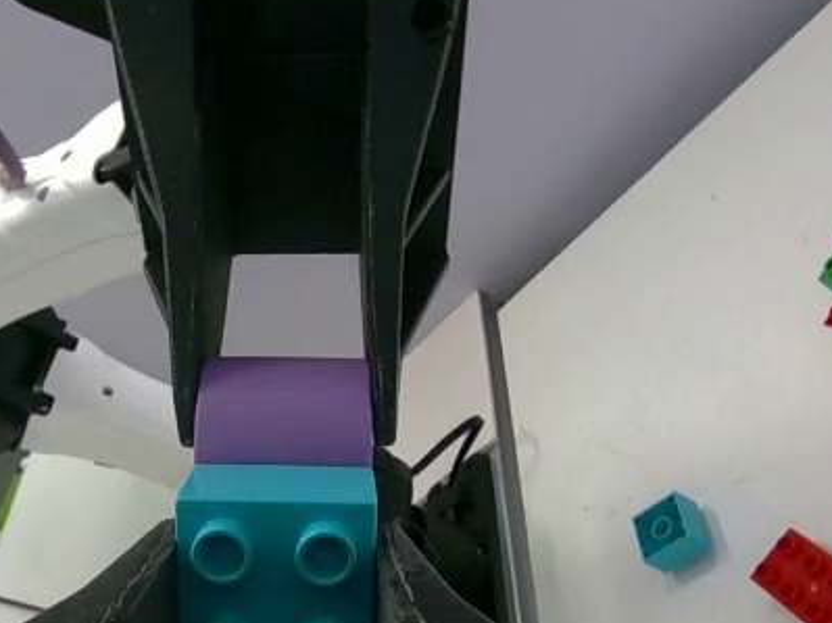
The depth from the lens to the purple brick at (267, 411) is 0.15 m.
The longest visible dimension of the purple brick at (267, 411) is 0.03 m.
